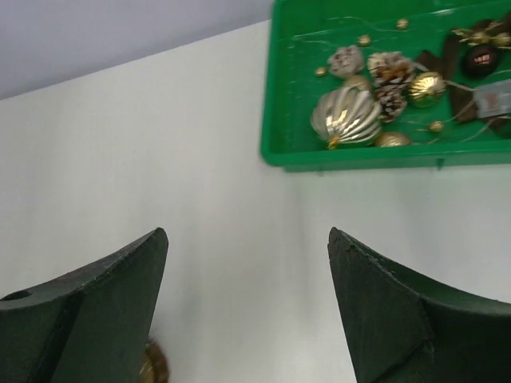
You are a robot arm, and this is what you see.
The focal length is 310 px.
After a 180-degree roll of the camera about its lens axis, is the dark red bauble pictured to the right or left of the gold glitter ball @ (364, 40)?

left

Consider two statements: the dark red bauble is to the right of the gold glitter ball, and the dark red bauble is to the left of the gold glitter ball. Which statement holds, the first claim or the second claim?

the first claim

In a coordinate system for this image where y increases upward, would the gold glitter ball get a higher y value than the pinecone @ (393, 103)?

yes

